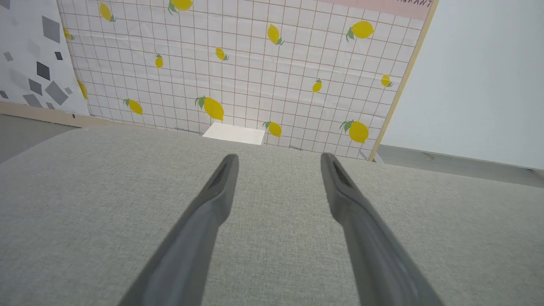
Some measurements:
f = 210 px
Find the distance between the surface at [382, 150] and the camera. (in mm)
Answer:
1088 millimeters
farther from camera: the surface at [225, 68] or the surface at [83, 255]?
Answer:
The surface at [225, 68]
The surface at [266, 165] to the surface at [225, 68], how far in mm?
Answer:
584 millimeters
How far does the camera sit from the surface at [266, 165] in mm?
Answer:
306 millimeters
Depth of the surface at [483, 160] from the viewer in mm?
Answer:
1064 millimeters
So which is further, the surface at [154, 208] or the surface at [224, 247]?
Answer:
The surface at [154, 208]
